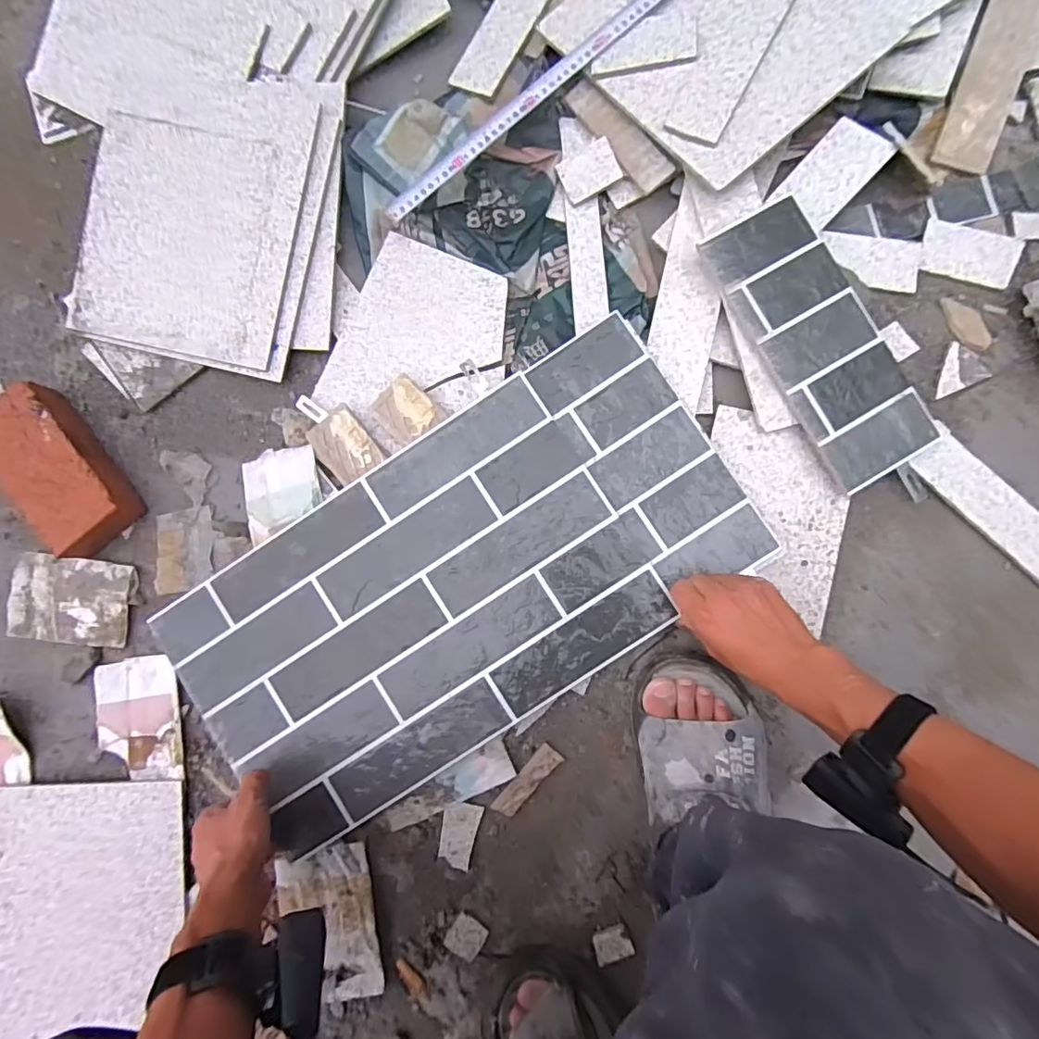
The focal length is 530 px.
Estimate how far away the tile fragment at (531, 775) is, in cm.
57.8
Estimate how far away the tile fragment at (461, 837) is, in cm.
57.5
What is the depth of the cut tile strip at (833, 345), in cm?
55.6
